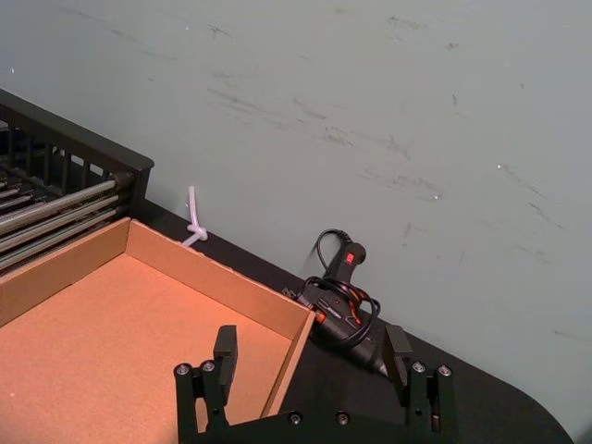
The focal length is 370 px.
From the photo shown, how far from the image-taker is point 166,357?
0.276 meters

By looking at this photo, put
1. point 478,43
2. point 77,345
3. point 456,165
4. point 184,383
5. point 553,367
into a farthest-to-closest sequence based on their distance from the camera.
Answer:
point 553,367 → point 456,165 → point 478,43 → point 77,345 → point 184,383

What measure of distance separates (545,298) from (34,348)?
446 mm

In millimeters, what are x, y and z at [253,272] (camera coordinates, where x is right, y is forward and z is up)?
(-50, 409, -50)

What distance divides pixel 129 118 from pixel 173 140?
0.064 metres

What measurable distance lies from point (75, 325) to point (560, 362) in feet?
1.530

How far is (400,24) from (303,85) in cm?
10.3

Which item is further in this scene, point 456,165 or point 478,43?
point 456,165

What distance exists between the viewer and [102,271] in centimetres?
32.6

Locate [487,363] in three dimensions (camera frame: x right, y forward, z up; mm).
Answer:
(214, 409, -154)

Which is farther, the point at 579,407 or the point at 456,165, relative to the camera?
the point at 579,407

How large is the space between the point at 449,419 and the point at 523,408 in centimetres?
31.3

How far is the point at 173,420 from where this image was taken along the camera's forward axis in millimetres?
238

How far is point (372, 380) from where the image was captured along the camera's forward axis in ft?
1.093

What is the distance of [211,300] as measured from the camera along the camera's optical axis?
0.347 metres

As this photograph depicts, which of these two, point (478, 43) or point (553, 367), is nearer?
point (478, 43)

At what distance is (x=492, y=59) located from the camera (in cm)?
31.0

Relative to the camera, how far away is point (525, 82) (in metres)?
0.309

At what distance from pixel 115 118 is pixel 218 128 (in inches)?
5.67

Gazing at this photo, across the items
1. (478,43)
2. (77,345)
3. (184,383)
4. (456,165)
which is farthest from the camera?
(456,165)

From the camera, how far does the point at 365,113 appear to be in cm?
35.5

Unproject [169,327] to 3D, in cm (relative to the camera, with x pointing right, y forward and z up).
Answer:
(-10.7, 30.1, -8.3)

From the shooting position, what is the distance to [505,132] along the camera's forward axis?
32.6 centimetres
